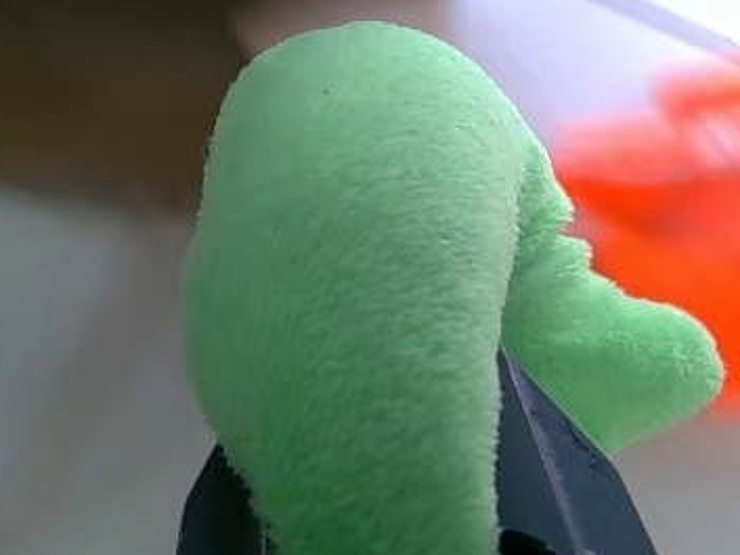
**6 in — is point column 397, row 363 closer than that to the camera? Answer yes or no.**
Yes.

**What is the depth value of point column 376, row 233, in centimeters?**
Depth: 6.5 cm.

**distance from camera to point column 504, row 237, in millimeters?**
Approximately 75 mm.

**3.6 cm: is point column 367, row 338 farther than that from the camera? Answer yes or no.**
Yes.

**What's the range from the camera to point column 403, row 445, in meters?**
Point column 403, row 445 sits about 0.059 m away.

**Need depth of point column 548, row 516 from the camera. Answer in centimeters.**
Roughly 6.3 cm from the viewpoint.

